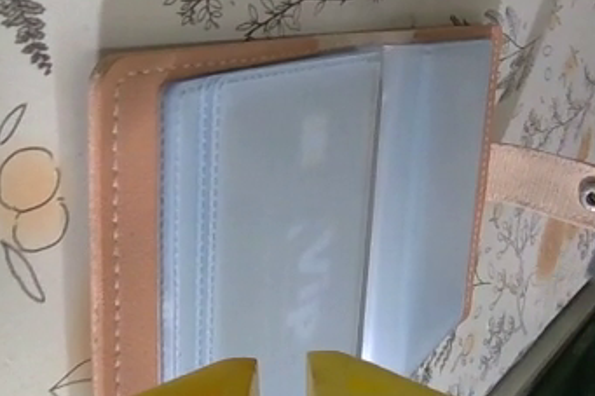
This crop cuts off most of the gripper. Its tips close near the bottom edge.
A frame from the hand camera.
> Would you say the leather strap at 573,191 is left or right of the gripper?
Right.
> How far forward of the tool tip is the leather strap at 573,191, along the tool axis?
125 millimetres.
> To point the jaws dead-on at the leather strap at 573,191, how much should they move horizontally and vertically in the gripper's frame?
Right 97 millimetres, down 41 millimetres.
